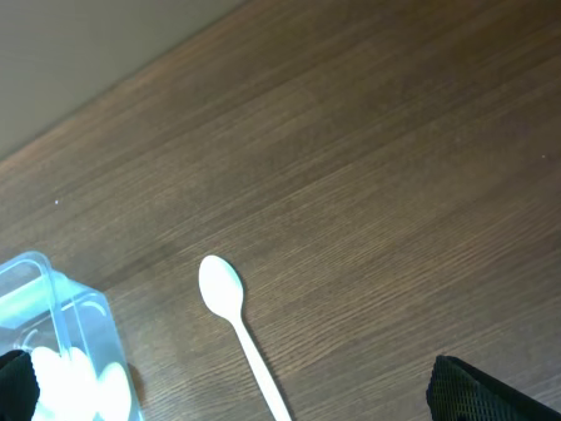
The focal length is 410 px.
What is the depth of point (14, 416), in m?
0.086
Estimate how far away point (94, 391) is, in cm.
35.1
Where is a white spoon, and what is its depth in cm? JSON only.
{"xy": [114, 402], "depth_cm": 35.1}
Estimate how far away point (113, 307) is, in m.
0.395
